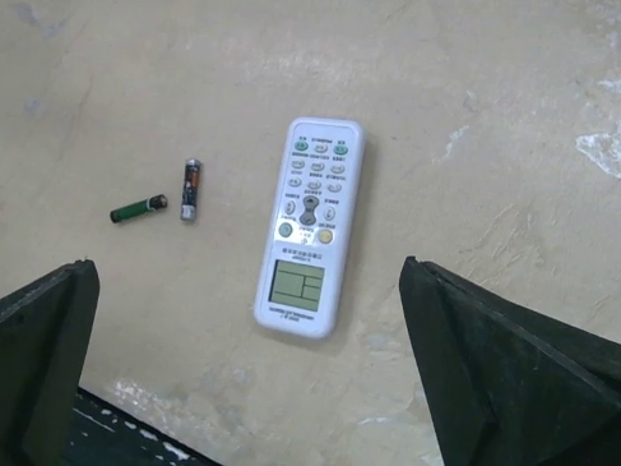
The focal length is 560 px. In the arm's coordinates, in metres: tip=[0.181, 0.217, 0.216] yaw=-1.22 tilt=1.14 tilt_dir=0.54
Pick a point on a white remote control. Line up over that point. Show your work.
White remote control: at (300, 281)
Where the gripper would land: (380, 302)
Gap right in the image ≈ -0.043 m
Gap up in the image ≈ 0.011 m
Image right, in the arm's axes = (cos(yaw), sin(yaw)) = (cos(-1.22), sin(-1.22)) = (0.344, -0.939)
Image up, in the arm's axes = (-sin(yaw), cos(yaw)) = (0.939, 0.344)
Move = gap right × image right + gap up × image up = -0.043 × (0.344, -0.939) + 0.011 × (0.939, 0.344) = (-0.004, 0.044) m
Target = tip + move = (0.181, 0.217) + (-0.004, 0.044) = (0.177, 0.261) m
Length of the move = √((-0.004)² + 0.044²) = 0.044 m
Lined up already (within 0.02 m)? 0.044 ≥ 0.02, so no
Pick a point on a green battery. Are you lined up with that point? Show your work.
Green battery: at (149, 204)
Where the gripper would land: (380, 302)
Gap right in the image ≈ -0.154 m
Gap up in the image ≈ 0.069 m
Image right, in the arm's axes = (cos(yaw), sin(yaw)) = (cos(-1.22), sin(-1.22)) = (0.344, -0.939)
Image up, in the arm's axes = (-sin(yaw), cos(yaw)) = (0.939, 0.344)
Move = gap right × image right + gap up × image up = -0.154 × (0.344, -0.939) + 0.069 × (0.939, 0.344) = (0.012, 0.168) m
Target = tip + move = (0.181, 0.217) + (0.012, 0.168) = (0.193, 0.385) m
Length of the move = √(0.012² + 0.168²) = 0.168 m
Lined up (within 0.02 m)? 0.168 ≥ 0.02, so no
